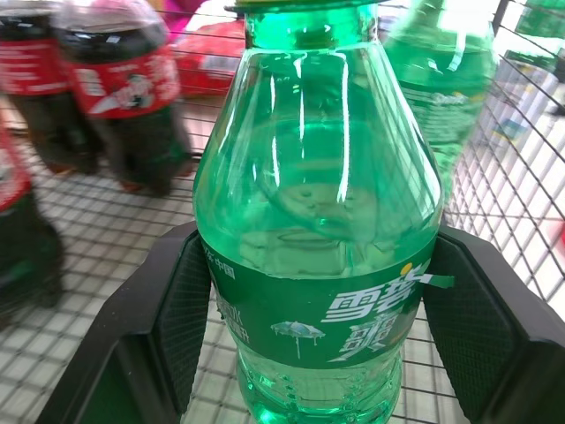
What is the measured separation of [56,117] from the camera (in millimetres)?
238

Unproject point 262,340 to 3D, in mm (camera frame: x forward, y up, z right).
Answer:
(81, -30, -4)

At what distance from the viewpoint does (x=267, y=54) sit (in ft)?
0.226

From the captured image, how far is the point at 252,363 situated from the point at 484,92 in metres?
0.166

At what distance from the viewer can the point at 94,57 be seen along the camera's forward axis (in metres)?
0.190

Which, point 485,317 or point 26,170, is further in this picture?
point 26,170

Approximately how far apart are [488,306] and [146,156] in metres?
0.226

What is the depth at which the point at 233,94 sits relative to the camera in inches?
3.04

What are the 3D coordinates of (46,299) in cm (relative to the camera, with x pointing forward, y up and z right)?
(18.5, -4.7, -12.5)

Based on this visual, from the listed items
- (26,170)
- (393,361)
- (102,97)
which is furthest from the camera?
(102,97)

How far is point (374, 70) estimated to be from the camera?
7.0cm

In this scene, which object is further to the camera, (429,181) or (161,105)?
(161,105)

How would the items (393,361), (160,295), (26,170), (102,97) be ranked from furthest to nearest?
(102,97) > (26,170) > (393,361) > (160,295)

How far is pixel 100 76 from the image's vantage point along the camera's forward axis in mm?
196

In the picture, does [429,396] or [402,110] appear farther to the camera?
[429,396]

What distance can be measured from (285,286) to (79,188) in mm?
273

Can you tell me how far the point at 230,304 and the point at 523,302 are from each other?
57 mm

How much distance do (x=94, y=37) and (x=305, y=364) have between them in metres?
0.198

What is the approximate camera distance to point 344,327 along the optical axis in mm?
72

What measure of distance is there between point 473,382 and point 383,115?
5.6 cm

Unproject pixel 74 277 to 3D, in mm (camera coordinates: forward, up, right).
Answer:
(212, -41, -126)

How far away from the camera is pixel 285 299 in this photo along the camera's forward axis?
0.069 metres

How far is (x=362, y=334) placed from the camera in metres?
0.075
